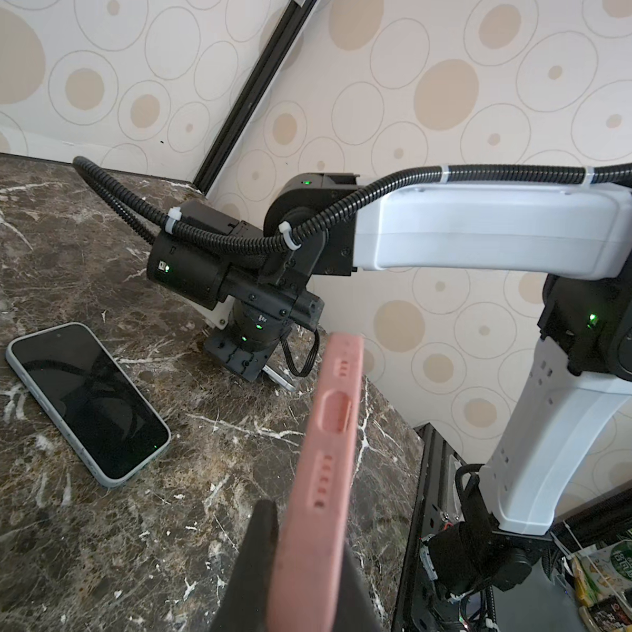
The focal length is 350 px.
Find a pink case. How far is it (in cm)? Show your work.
Position in the image: (312, 538)
Edge pixels: (294, 480), (350, 488)
Span in pixels = sqrt((350 - 294)^2 + (488 - 480)^2) = 57 px
Actual span ≈ 1.0 cm
Depth = focal length * actual span / span in pixels = 350 * 1.0 / 57 = 6.1 cm
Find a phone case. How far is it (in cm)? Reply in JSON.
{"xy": [104, 479], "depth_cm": 28.2}
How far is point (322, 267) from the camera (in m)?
0.257
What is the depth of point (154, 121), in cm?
65.4
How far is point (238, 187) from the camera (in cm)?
83.8
